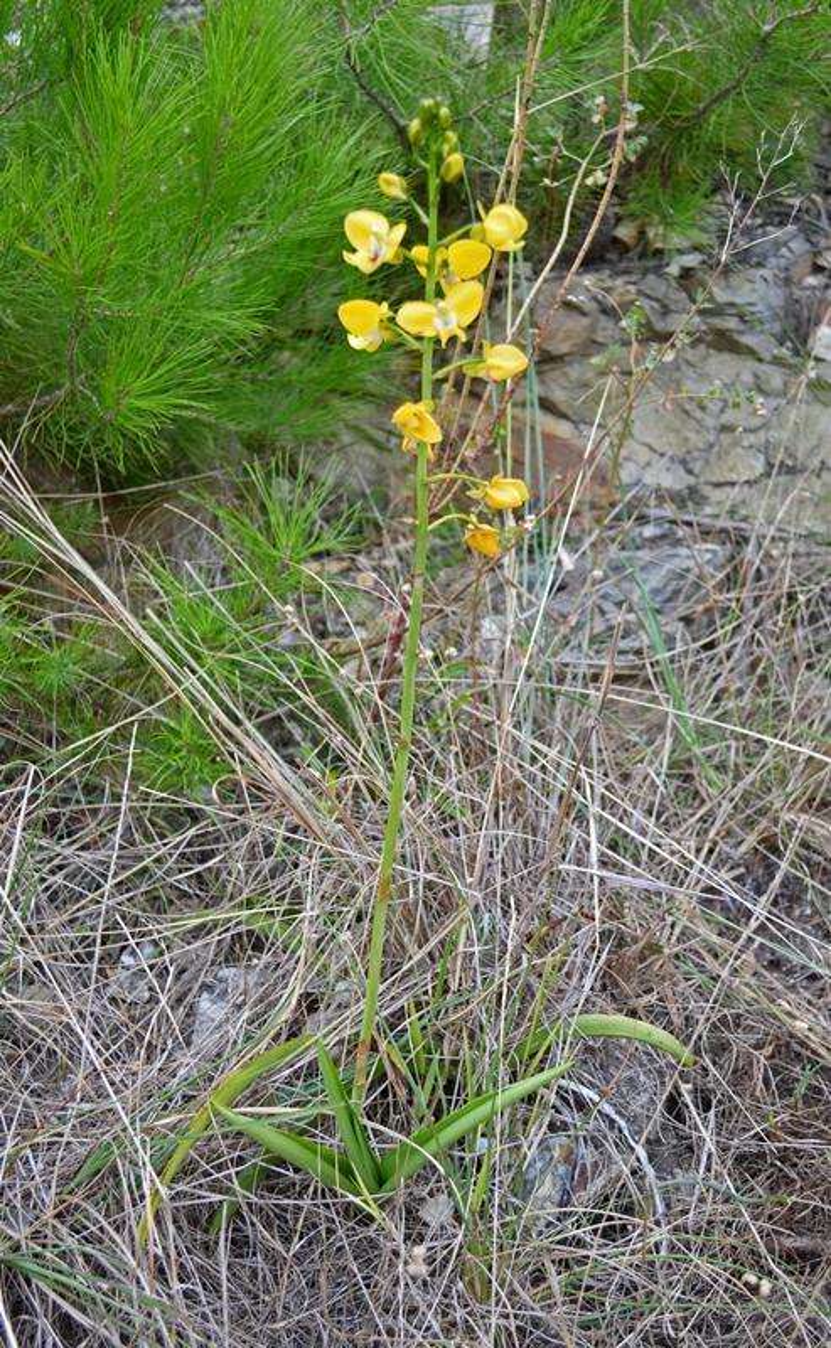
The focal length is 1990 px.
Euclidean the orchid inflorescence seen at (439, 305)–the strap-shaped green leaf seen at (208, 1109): 0.49 m
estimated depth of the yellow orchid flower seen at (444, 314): 1.04 m
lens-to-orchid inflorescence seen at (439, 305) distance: 1.04 m
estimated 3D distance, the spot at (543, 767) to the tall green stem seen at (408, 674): 0.45 m
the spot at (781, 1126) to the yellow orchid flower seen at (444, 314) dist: 0.63 m
